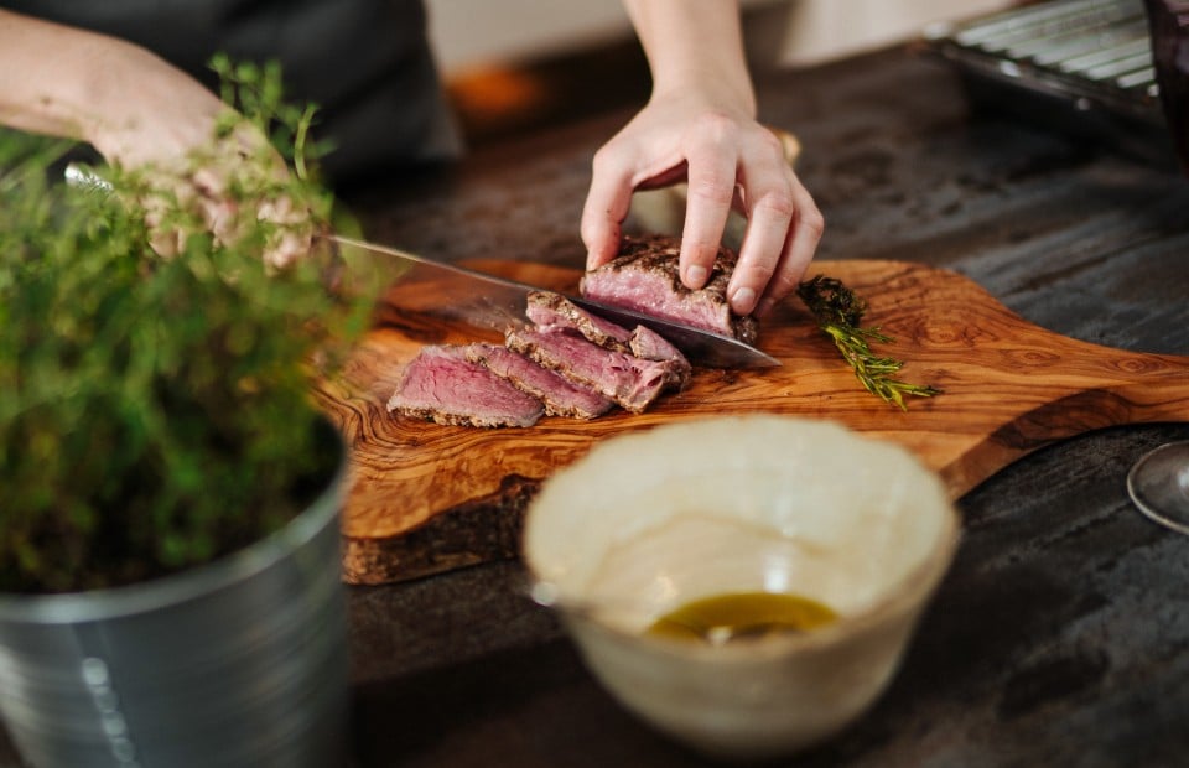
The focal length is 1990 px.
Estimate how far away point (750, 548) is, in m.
0.726
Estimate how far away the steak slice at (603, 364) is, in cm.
90.7
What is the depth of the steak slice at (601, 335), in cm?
93.2
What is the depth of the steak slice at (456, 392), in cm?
90.2
